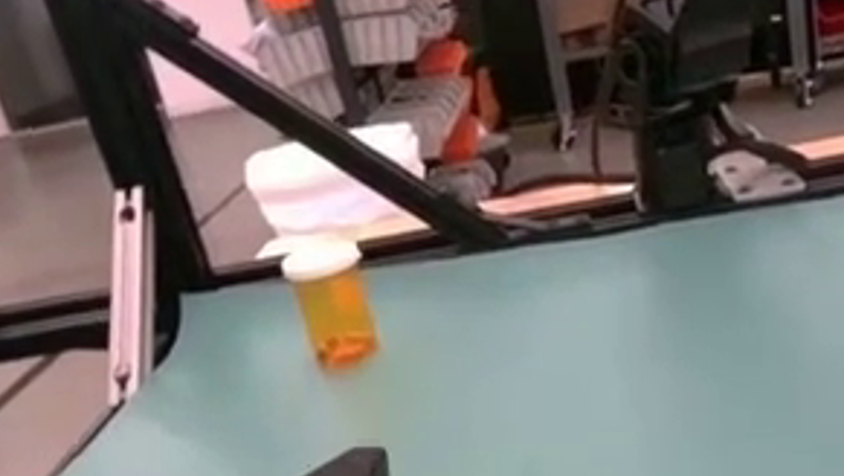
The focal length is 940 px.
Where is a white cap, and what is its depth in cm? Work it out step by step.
Position in the image: (320, 256)
Opposite edges: (285, 258), (358, 258)
Apparent span = 358 − 285 = 73 px
Physical span ≈ 4.5 cm
Depth = focal length × physical span / apparent span = 940 × 4.5 / 73 = 57.9 cm
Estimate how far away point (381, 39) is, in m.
2.54
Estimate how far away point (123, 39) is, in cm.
60.0
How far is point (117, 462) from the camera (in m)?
0.49
